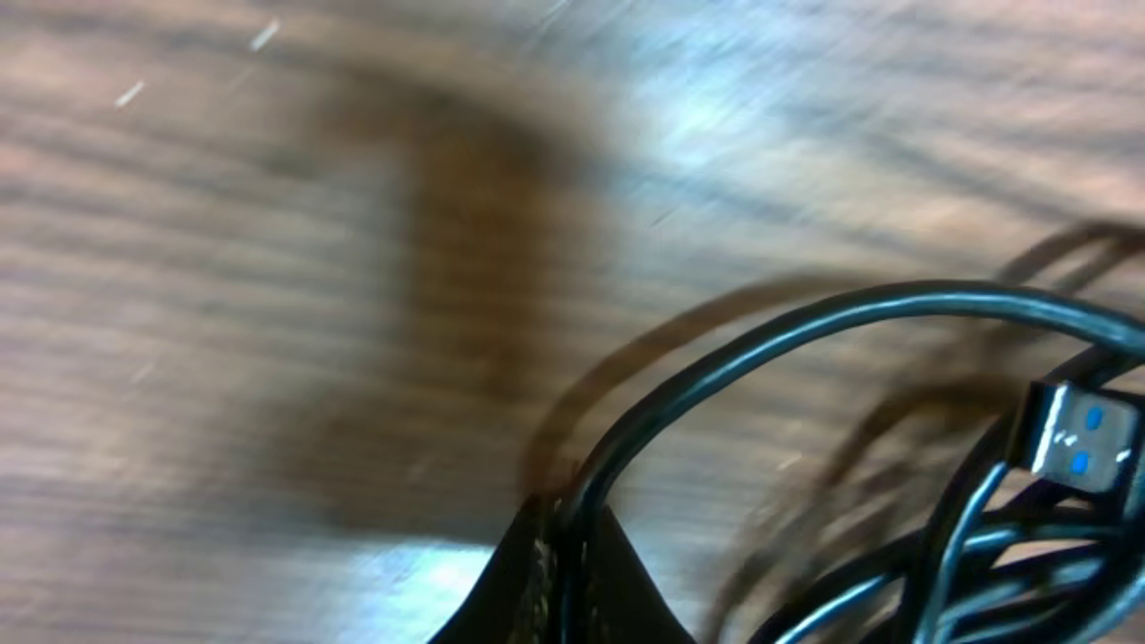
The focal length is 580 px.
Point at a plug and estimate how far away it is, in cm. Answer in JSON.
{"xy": [1076, 439], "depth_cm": 8.2}
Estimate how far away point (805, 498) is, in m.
0.10
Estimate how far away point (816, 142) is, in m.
0.09
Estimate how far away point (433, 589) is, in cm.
9.8
